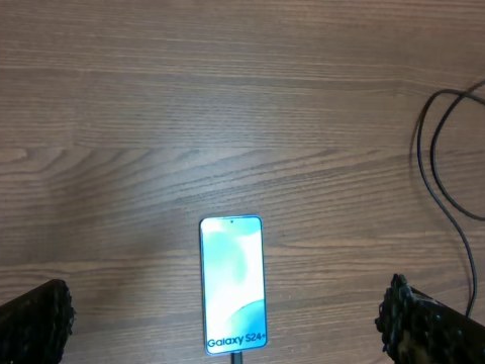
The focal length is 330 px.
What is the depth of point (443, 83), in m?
0.499
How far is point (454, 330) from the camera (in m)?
0.070
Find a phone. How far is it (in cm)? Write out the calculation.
Pixel: (234, 308)
Opposite edges: (202, 286), (264, 283)
Size in the image = sqrt((264 - 202)**2 + (286 - 283)**2) = 62 px
Actual size ~ 7.6 cm
Distance from the camera = focal length * actual size / size in the image = 330 * 7.6 / 62 = 40.5 cm
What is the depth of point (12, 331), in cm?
7.1
